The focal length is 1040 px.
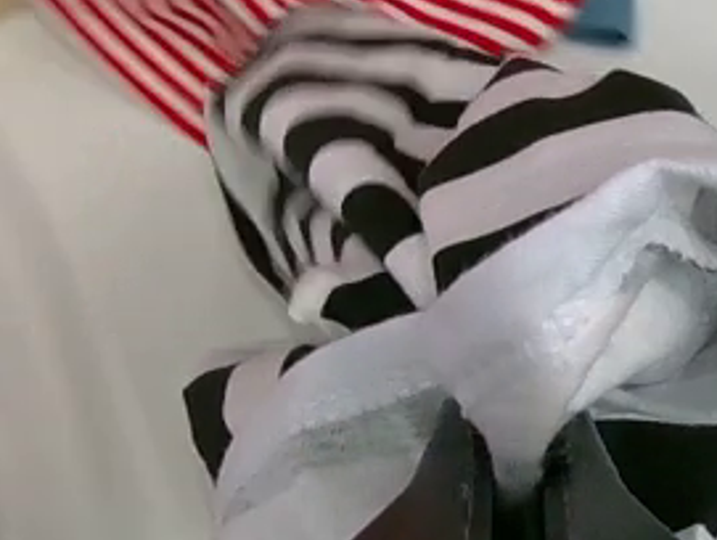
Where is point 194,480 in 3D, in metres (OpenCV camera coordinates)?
(-0.056, 0.074, 0.375)

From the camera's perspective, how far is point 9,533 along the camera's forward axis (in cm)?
37.8

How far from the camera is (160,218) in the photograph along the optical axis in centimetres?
39.8

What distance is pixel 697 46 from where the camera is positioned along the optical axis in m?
0.390

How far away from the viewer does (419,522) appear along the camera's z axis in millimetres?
99

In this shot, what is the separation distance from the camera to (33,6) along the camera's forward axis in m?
0.423

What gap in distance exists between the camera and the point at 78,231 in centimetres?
40.1

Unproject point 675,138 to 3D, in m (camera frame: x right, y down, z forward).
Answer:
(0.042, -0.018, 0.134)

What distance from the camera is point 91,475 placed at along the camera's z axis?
380 millimetres

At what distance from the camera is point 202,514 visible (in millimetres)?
371

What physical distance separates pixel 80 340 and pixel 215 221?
2.51 inches

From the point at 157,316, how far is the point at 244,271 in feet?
0.114

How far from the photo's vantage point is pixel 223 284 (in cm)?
39.0

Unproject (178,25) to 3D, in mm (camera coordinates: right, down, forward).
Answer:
(-64, -89, 395)
